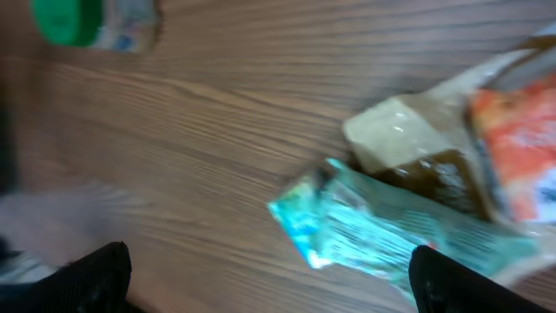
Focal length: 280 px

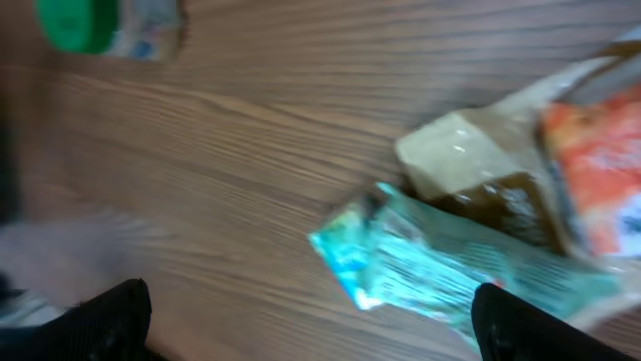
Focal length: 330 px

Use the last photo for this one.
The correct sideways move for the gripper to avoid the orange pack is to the left.
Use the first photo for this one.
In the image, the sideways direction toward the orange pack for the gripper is right.
